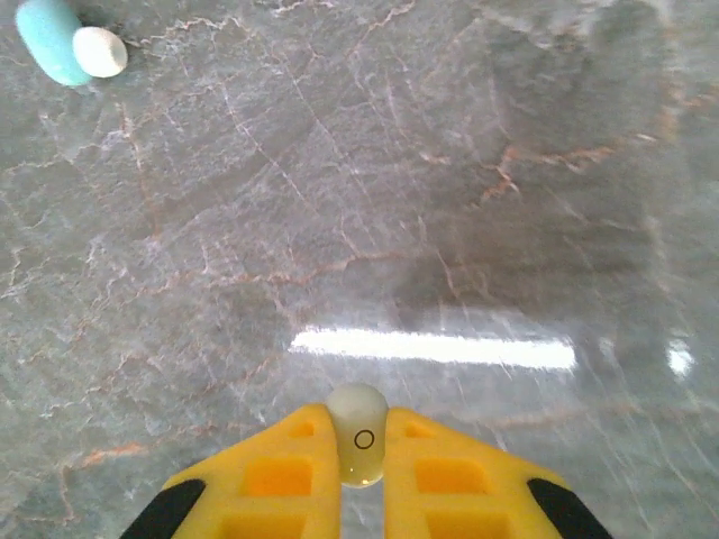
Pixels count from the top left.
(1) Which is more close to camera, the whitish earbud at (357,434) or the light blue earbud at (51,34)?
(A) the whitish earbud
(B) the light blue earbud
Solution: (A)
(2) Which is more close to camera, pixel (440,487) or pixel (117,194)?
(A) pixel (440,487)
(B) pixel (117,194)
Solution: (A)
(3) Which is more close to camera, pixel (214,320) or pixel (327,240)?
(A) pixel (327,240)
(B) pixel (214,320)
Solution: (A)
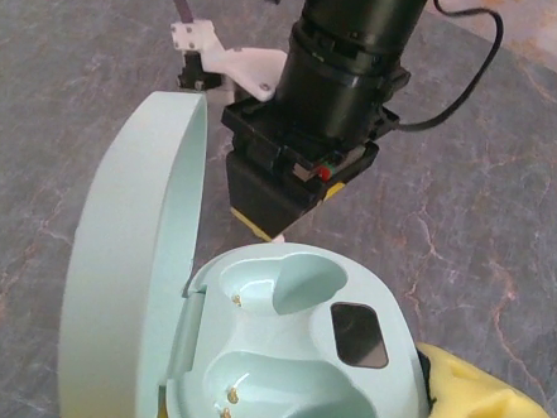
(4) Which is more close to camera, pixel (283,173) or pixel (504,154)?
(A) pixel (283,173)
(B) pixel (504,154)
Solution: (A)
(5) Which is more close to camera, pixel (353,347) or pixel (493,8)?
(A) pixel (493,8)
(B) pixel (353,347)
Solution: (B)
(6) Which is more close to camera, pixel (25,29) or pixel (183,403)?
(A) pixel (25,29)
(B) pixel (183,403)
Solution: (B)
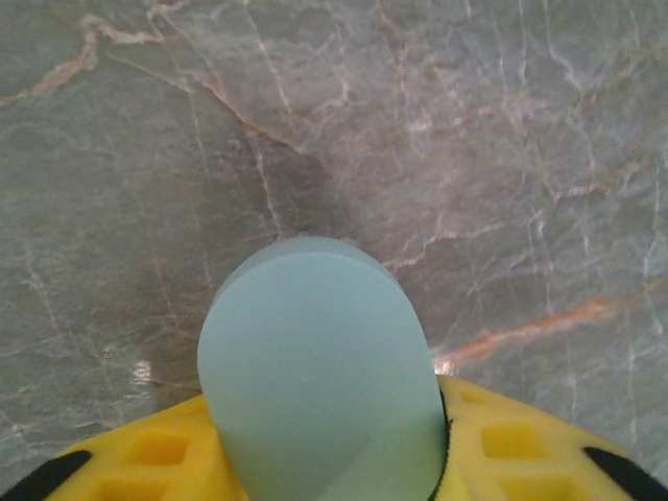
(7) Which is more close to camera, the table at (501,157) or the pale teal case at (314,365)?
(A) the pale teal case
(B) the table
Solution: (A)
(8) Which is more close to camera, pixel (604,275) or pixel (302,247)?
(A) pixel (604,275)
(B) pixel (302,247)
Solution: (B)
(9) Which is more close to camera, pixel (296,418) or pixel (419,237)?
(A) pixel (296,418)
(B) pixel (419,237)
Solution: (A)
